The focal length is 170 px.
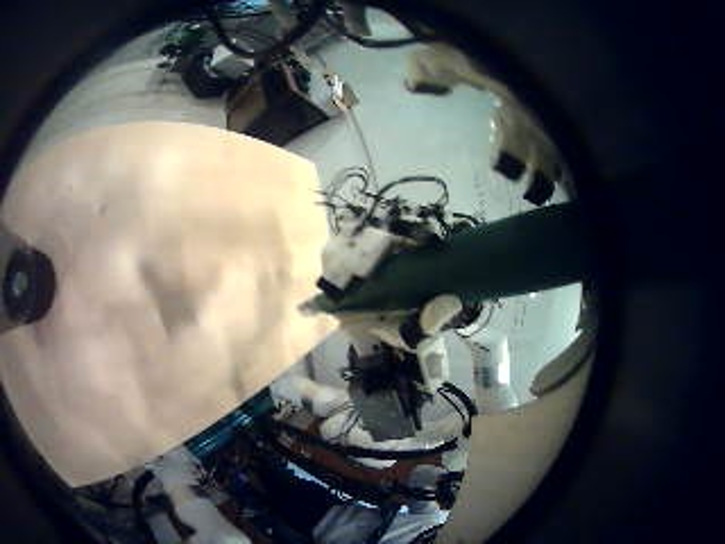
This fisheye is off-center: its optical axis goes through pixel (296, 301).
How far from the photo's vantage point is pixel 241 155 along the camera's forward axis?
36.7cm

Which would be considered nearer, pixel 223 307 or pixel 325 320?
pixel 223 307

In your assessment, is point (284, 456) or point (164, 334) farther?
point (284, 456)

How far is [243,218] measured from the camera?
0.40 meters

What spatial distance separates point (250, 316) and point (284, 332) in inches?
5.34

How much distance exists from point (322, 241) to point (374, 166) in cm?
70.5

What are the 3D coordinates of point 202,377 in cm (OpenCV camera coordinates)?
(-20.7, 17.0, 33.1)

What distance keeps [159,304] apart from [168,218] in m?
0.17

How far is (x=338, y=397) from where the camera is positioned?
426 millimetres

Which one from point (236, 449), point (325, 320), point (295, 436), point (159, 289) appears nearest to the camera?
point (159, 289)

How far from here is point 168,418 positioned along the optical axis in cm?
26.2

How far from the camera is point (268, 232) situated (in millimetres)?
459

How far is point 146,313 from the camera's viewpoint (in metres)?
0.25

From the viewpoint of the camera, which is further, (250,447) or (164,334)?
(250,447)

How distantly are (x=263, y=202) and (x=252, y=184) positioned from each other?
61 mm

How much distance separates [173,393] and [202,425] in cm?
11.8

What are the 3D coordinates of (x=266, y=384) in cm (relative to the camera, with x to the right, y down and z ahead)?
(-8.6, 24.6, 47.0)

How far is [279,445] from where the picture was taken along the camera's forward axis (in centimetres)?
51.0

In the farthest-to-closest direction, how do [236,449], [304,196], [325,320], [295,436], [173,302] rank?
[325,320], [304,196], [236,449], [295,436], [173,302]

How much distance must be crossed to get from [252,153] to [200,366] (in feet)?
1.95

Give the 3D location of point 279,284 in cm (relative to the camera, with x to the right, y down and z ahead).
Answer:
(-4.6, -5.1, 49.9)

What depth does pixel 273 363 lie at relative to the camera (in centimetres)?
48.8

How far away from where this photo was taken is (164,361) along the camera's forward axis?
0.27 metres
